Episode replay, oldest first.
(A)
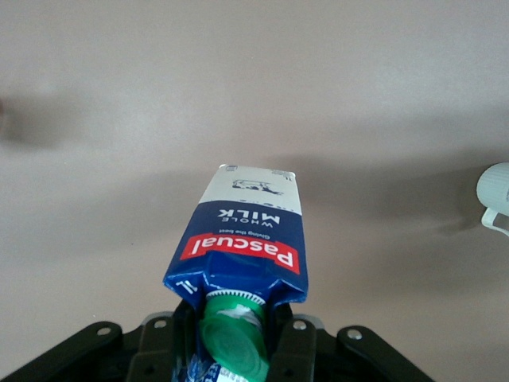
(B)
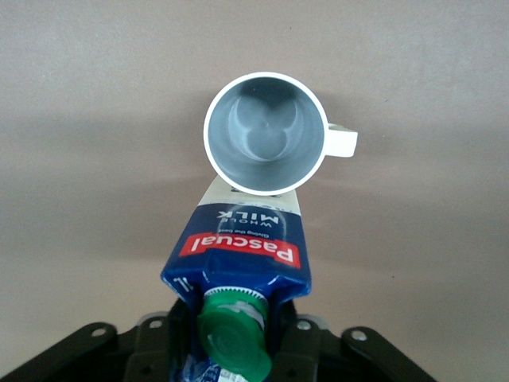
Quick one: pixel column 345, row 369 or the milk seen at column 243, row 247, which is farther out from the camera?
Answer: the milk seen at column 243, row 247
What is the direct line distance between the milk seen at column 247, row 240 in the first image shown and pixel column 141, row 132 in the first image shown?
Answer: approx. 372 millimetres
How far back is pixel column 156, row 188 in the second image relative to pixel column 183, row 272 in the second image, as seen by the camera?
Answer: approx. 185 millimetres
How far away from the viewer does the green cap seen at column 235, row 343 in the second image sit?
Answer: approx. 124 millimetres
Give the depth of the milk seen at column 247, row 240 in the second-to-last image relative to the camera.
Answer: approx. 153 millimetres
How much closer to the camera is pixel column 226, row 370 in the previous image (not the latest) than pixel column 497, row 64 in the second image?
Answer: 135 millimetres
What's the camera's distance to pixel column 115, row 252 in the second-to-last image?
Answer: approx. 505 millimetres
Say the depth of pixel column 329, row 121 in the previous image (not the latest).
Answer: approx. 463 millimetres
